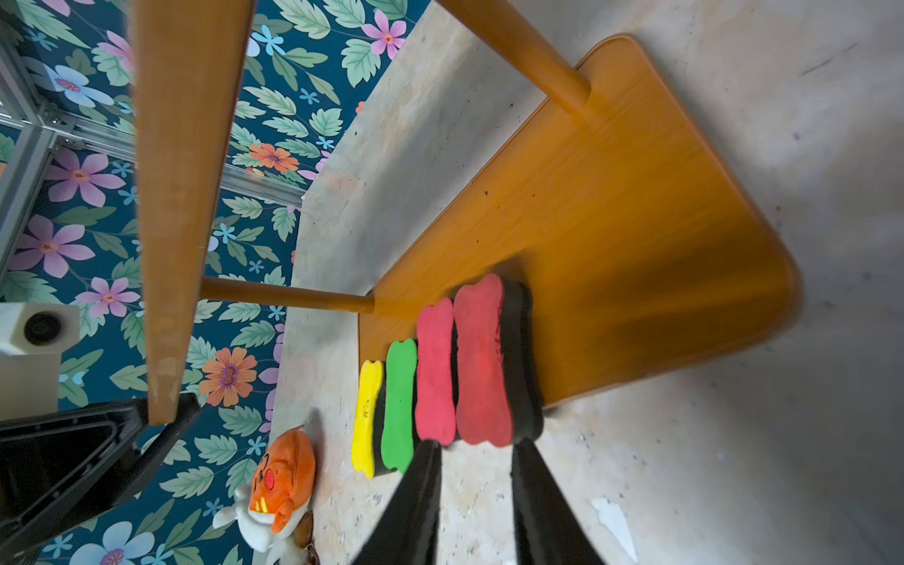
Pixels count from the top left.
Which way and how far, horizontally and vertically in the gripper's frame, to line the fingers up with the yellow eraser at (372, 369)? Move 7.2 centimetres to the left and 7.7 centimetres down.
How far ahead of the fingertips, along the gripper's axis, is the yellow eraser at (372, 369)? 11.9 centimetres more.
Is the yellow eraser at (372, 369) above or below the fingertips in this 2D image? In the 2D image, the yellow eraser at (372, 369) is above the fingertips.
